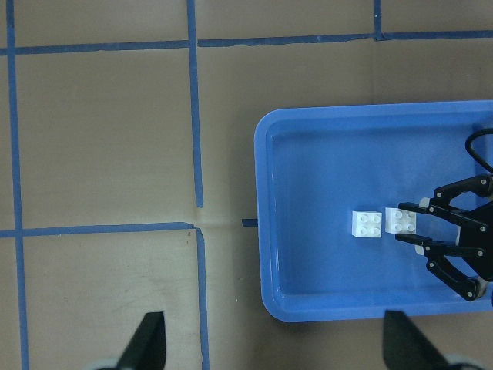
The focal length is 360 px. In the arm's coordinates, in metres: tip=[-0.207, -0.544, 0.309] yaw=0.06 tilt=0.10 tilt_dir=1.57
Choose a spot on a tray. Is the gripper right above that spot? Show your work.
Tray: pixel (329, 162)
Going straight down, the gripper lands at: (257, 231)
Error right in the image ≈ 0.097 m
Error up in the image ≈ 0.086 m
Image right, in the arm's axes = (cos(yaw), sin(yaw)) = (cos(0.06), sin(0.06)) = (0.998, 0.060)
Image up, in the arm's axes = (-sin(yaw), cos(yaw)) = (-0.060, 0.998)
Move = error right × image right + error up × image up = 0.097 × (0.998, 0.060) + 0.086 × (-0.060, 0.998) = (0.092, 0.092) m
Goal = tip + move = (-0.207, -0.544) + (0.092, 0.092) = (-0.115, -0.452) m
Distance to move = √(0.092² + 0.092²) = 0.130 m
Lined up (within 0.02 m)? 0.130 ≥ 0.02, so no
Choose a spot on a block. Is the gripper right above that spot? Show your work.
Block: pixel (367, 221)
Going straight down, the gripper lands at: (257, 231)
Error right in the image ≈ 0.140 m
Error up in the image ≈ 0.009 m
Image right, in the arm's axes = (cos(yaw), sin(yaw)) = (cos(0.06), sin(0.06)) = (0.998, 0.060)
Image up, in the arm's axes = (-sin(yaw), cos(yaw)) = (-0.060, 0.998)
Move = error right × image right + error up × image up = 0.140 × (0.998, 0.060) + 0.009 × (-0.060, 0.998) = (0.139, 0.017) m
Goal = tip + move = (-0.207, -0.544) + (0.139, 0.017) = (-0.068, -0.527) m
Distance to move = √(0.139² + 0.017²) = 0.140 m
Lined up (within 0.02 m)? 0.140 ≥ 0.02, so no
